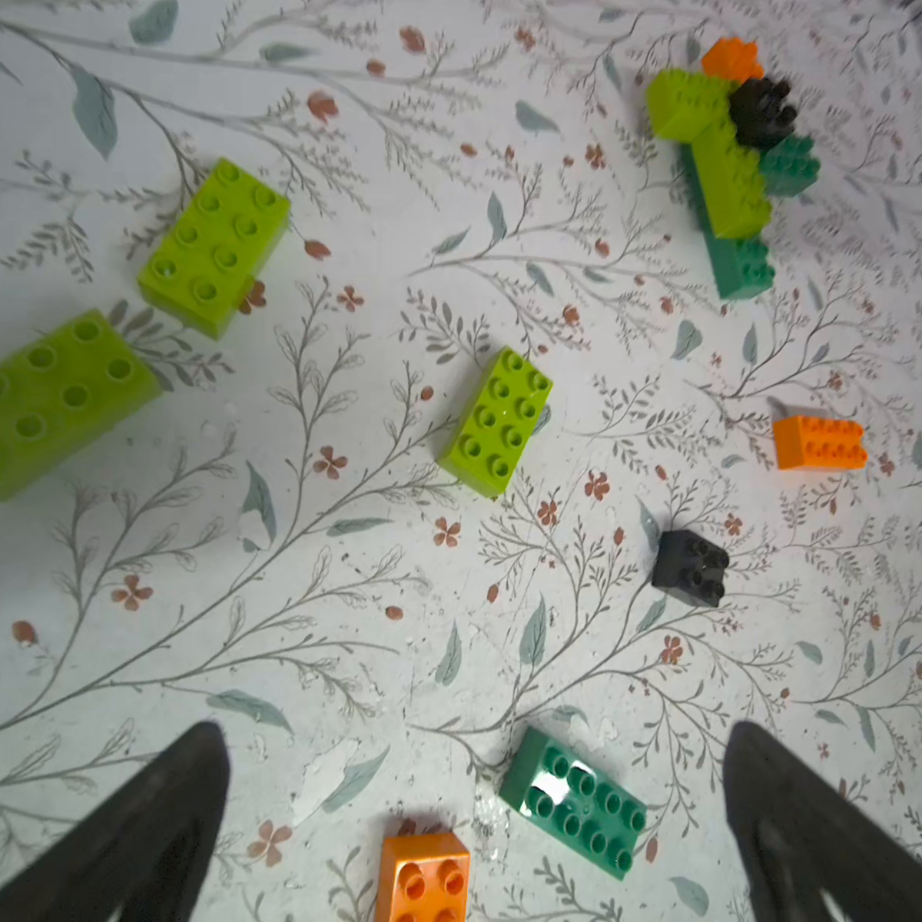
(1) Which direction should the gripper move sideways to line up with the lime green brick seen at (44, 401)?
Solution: left
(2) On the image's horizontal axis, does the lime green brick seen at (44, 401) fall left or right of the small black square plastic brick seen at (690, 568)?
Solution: left
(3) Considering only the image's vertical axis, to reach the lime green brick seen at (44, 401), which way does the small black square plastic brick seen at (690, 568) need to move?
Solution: up
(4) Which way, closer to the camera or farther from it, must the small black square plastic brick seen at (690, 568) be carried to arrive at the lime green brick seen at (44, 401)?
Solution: closer
